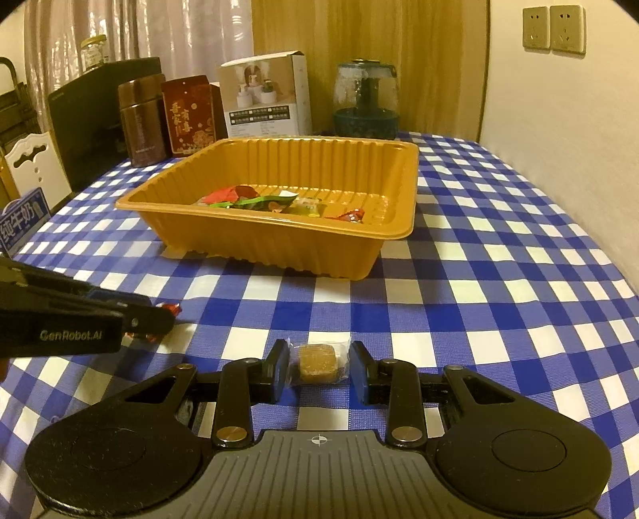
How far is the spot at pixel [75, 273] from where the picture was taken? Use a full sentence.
The spot at pixel [75, 273] appears at a camera distance of 0.263 meters.

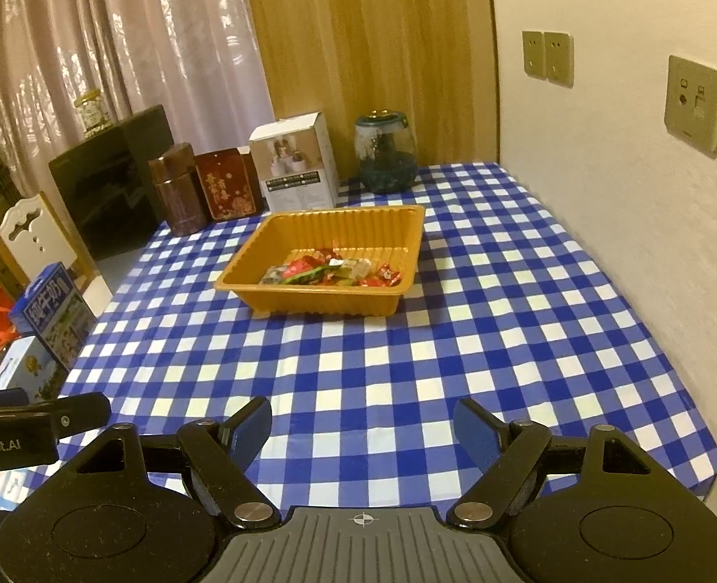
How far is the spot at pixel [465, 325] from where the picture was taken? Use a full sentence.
The spot at pixel [465, 325] appears at a camera distance of 0.454 meters.

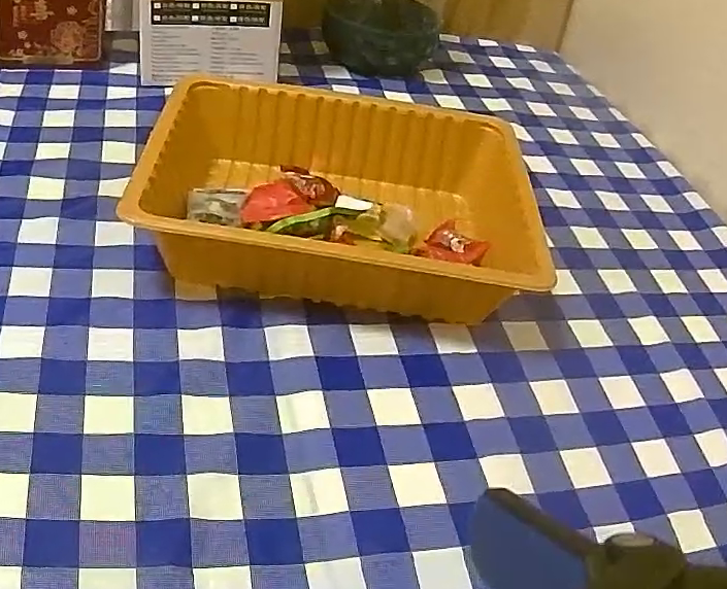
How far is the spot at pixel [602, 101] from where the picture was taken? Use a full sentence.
The spot at pixel [602, 101] appears at a camera distance of 0.875 meters.

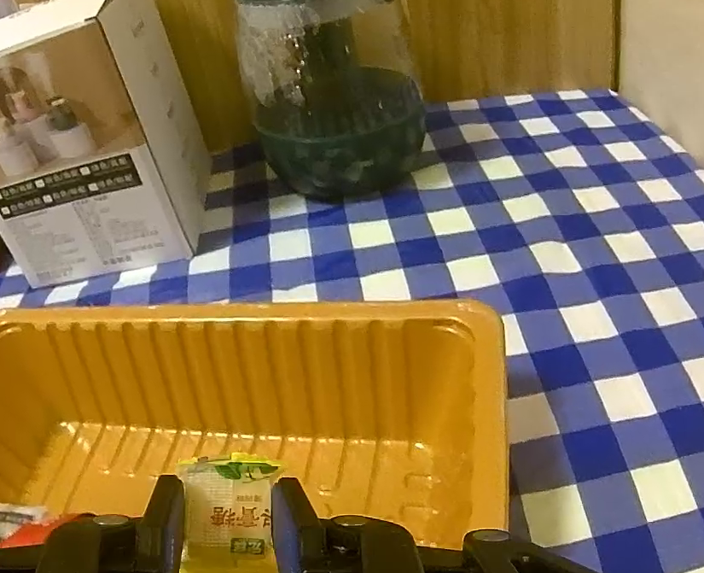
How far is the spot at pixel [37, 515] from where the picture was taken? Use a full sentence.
The spot at pixel [37, 515] appears at a camera distance of 0.261 meters.

